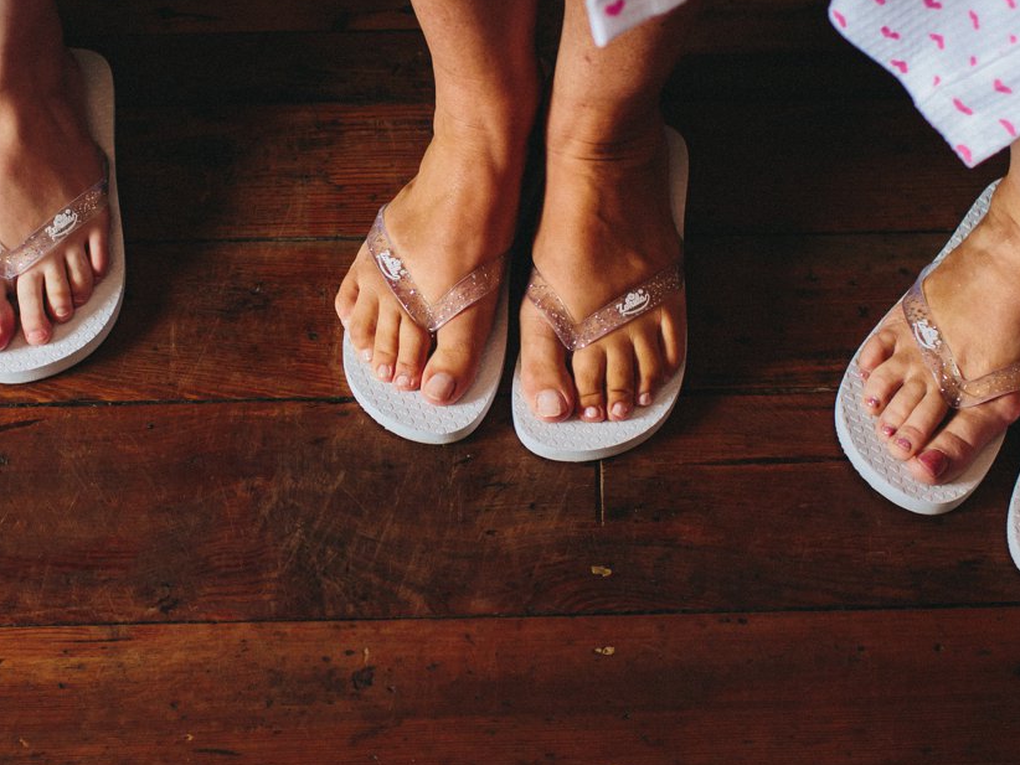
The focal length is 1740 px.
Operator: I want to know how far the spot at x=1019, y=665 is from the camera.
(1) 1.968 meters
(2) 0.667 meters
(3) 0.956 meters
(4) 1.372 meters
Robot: 3
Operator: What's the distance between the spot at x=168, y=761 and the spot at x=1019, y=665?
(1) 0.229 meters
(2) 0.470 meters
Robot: 2
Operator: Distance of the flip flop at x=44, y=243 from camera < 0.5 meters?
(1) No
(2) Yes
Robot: 1
